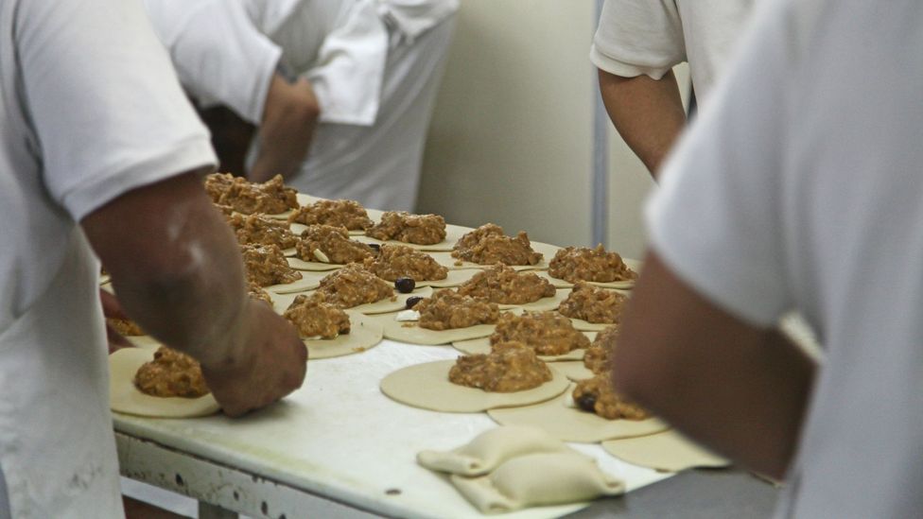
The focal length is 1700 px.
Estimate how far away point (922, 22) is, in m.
0.930
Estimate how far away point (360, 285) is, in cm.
196.7
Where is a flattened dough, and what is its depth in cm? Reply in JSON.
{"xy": [458, 396], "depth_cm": 160.6}
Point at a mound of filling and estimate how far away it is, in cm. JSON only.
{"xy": [501, 370], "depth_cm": 163.7}
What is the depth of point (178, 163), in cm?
130.3
